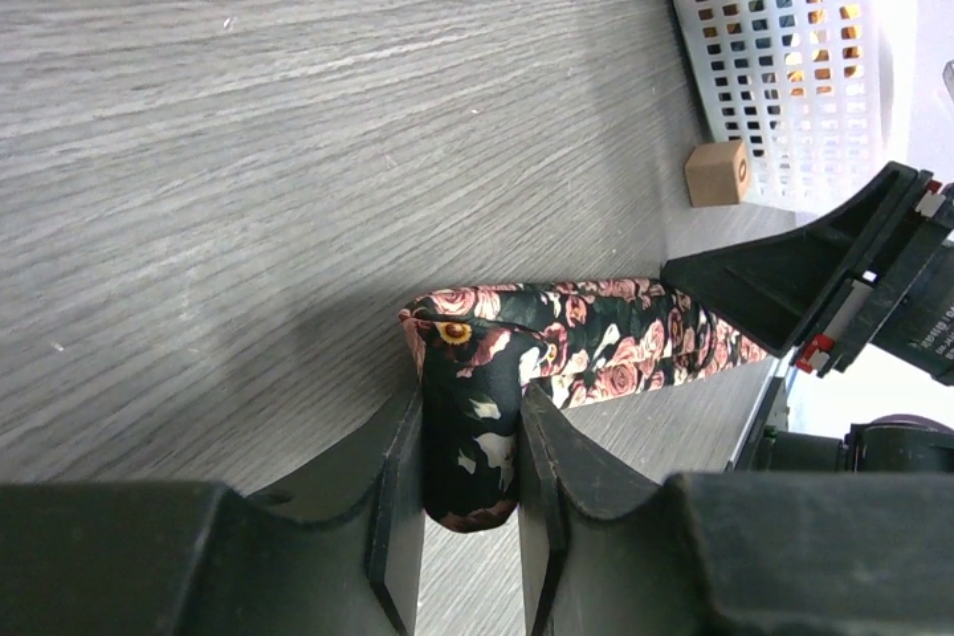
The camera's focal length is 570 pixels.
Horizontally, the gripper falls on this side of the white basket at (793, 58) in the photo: left
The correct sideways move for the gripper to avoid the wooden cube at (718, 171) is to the left.
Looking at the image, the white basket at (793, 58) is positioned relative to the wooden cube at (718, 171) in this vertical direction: up.
